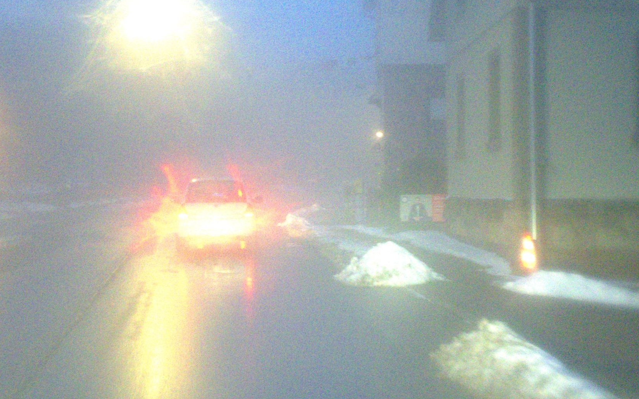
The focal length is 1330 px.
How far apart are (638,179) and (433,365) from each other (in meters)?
9.94

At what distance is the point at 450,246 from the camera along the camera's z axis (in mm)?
24792

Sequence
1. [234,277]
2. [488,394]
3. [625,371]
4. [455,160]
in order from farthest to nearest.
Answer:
[455,160]
[234,277]
[625,371]
[488,394]

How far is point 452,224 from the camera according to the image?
2855 centimetres

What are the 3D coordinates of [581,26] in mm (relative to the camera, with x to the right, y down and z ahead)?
(3846, -2525, 19485)

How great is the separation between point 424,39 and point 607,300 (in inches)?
999

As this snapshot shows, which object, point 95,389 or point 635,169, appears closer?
point 95,389

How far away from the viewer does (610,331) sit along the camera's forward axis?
12639 millimetres

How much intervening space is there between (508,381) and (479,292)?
7.55 metres

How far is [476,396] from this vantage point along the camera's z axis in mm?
8958

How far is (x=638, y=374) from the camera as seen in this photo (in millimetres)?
9576

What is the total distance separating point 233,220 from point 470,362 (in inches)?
604

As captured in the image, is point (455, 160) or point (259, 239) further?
point (455, 160)

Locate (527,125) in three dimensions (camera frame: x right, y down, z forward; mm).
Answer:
(3045, -1085, 19426)

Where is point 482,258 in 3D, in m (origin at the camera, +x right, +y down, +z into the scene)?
(2.55, 0.91, 20.81)

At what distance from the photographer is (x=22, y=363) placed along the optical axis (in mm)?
10606

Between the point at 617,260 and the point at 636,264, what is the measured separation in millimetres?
267

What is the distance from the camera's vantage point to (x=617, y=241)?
766 inches

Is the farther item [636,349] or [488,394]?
[636,349]

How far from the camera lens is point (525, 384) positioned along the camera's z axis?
8.71 metres

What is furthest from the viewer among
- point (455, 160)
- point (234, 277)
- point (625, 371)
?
point (455, 160)

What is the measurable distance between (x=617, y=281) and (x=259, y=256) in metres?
7.74

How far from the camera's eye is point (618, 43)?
19.4 metres
